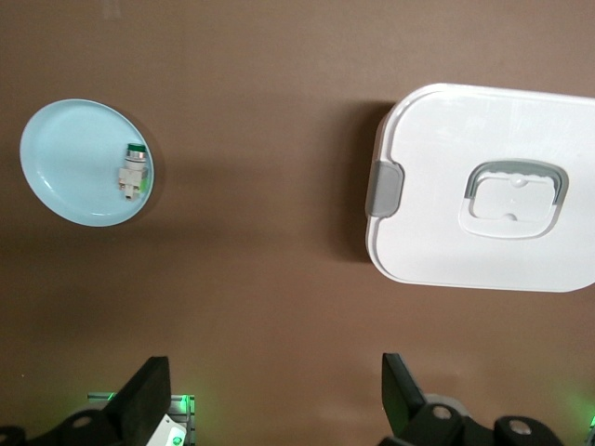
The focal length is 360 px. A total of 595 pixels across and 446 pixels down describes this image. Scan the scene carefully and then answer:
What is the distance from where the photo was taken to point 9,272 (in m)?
0.581

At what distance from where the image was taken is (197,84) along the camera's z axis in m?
0.506

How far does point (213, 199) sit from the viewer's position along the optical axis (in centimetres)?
56.1

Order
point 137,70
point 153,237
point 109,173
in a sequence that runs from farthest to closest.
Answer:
point 153,237 → point 109,173 → point 137,70

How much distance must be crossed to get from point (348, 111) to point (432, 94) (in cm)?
16.7

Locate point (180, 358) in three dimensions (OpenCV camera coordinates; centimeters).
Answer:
(-21.8, 23.8, 65.2)

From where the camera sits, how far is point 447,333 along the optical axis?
2.182 ft

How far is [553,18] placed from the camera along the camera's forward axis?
1.652 ft

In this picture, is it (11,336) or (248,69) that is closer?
(248,69)

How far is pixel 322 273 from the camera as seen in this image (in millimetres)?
612

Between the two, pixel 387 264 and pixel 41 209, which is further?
pixel 41 209

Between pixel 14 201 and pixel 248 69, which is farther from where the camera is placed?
pixel 14 201

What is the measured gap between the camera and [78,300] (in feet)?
1.982

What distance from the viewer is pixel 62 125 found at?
511 millimetres

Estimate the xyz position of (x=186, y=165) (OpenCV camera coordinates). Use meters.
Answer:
(-0.172, -0.092, 0.542)

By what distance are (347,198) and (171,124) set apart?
286 millimetres

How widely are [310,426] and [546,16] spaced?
0.800 meters

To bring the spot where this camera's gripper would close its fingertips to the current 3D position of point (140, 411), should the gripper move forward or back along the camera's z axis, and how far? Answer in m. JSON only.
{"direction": "back", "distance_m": 0.042}

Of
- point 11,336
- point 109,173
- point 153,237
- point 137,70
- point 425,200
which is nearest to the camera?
point 425,200

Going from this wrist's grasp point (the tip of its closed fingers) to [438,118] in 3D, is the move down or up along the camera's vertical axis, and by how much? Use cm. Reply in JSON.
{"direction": "up", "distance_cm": 18.0}

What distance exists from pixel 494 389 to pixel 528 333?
13.9 cm

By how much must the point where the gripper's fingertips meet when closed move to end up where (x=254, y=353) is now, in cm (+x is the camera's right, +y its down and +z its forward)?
(-7.4, 16.9, 49.3)

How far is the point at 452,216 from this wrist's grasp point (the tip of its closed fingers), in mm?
334

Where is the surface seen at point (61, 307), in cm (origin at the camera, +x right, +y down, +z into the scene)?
(-40.5, 13.6, 60.6)

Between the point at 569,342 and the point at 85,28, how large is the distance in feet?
3.164

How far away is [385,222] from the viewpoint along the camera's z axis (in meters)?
0.426

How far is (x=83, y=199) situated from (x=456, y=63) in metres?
0.590
